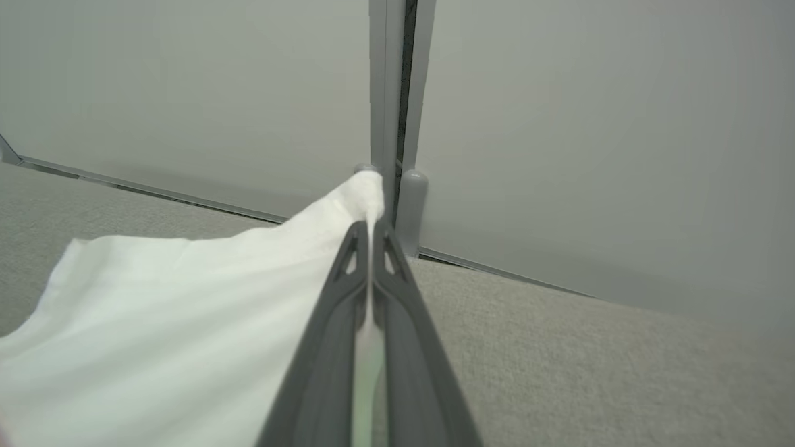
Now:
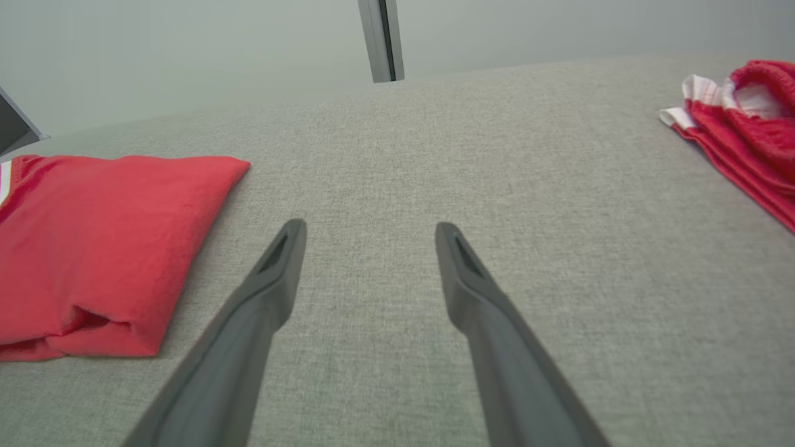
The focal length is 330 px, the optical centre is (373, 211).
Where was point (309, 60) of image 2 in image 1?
[253, 113]
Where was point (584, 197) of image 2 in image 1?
out of view
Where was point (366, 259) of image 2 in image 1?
out of view
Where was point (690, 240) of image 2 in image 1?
out of view
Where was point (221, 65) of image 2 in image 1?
[131, 82]
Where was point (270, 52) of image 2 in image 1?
[199, 86]
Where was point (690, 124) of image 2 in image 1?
out of view
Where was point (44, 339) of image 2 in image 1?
out of view
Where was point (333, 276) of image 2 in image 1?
out of view
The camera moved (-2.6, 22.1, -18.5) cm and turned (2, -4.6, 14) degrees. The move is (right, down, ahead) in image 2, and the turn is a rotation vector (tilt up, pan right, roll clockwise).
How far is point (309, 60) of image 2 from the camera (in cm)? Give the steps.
Match in image 1: (253, 113)
Lens distortion: small
Corrected for the turn = (253, 113) rotated by (-2, 4.6, -14) degrees = (265, 155)
Disparity in y = 155 - 60 = 95 px
Pixels from centre = 155 - 211 = -56 px
Depth = (focal length × move down - pixels from centre × move ahead) / disparity = (330 × 22.1 - (-56) × (-18.5)) / 95 = (7293 - 1036) / 95 = 6257 / 95 = 65.9 cm
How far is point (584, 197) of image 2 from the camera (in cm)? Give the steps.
Match in image 1: out of view, so can't triangulate
Depth ≈ 18.2 cm
